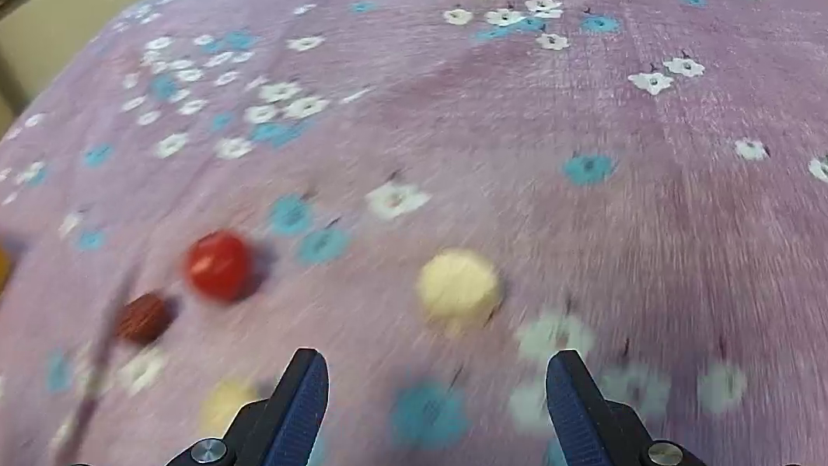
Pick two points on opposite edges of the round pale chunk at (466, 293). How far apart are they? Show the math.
Real span ≈ 3.1 cm
Endpoints: (419, 270), (497, 309)
Span in pixels = sqrt((497 - 419)^2 + (309 - 270)^2) = 87 px
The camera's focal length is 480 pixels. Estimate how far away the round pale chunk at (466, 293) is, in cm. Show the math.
Distance = focal length * real span / span in pixels = 480 * 3.1 / 87 = 17.1 cm
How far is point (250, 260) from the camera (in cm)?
19.1
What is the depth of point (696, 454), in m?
0.127
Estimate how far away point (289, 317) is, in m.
0.184
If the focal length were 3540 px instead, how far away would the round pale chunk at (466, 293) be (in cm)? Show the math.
Distance = focal length * real span / span in pixels = 3540 * 3.1 / 87 = 126.1 cm
